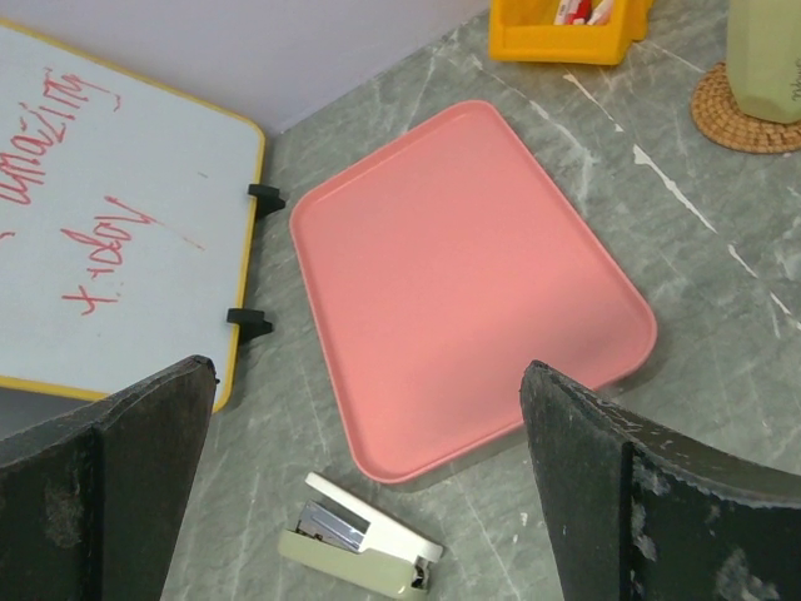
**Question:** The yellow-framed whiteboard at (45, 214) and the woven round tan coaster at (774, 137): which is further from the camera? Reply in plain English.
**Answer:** The yellow-framed whiteboard is the more distant one.

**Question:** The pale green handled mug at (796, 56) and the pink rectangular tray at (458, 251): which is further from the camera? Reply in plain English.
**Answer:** The pink rectangular tray is the more distant one.

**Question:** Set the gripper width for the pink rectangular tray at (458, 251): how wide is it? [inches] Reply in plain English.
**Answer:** Something like 8.8 in.

